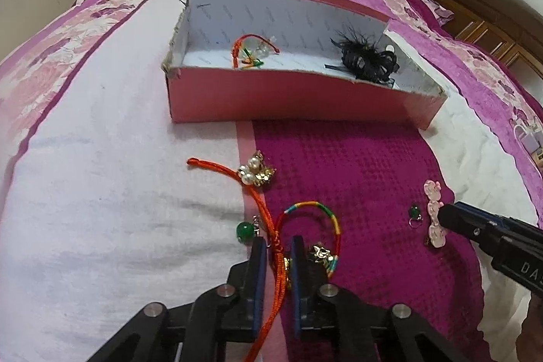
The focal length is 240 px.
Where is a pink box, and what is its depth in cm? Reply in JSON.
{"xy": [300, 100], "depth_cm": 16.3}
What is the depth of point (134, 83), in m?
0.17
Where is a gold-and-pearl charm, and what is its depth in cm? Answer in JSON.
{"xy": [256, 173], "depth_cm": 14.2}
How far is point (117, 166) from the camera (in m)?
0.13
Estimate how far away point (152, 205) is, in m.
0.12
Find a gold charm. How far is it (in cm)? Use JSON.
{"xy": [321, 254], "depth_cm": 11.9}
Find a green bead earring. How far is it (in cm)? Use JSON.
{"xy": [245, 231], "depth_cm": 12.0}
